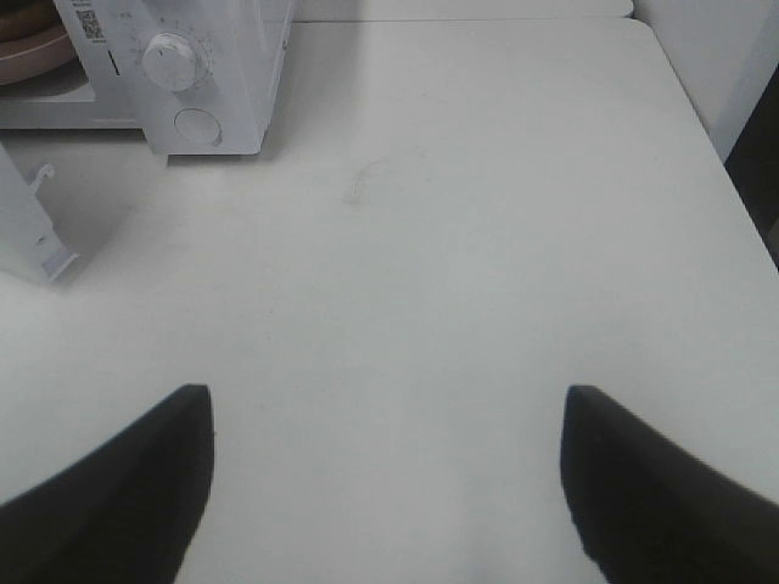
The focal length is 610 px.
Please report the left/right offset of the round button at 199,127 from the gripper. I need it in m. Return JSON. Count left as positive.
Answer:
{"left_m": 0.145}
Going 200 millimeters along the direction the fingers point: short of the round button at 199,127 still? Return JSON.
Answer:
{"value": true}
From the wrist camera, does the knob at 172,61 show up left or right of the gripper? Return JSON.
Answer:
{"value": "left"}
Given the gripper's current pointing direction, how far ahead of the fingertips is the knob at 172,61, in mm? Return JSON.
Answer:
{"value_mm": 356}
